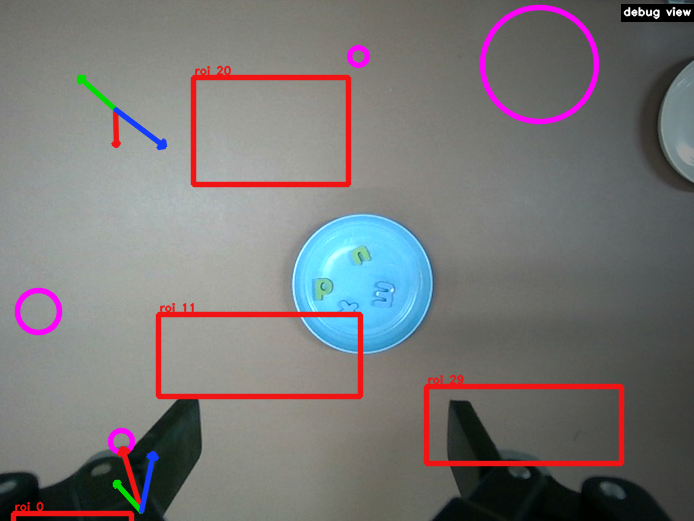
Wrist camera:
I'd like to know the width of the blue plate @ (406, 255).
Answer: 7.9 inches.
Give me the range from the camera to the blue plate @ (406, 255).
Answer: 24.1 inches.
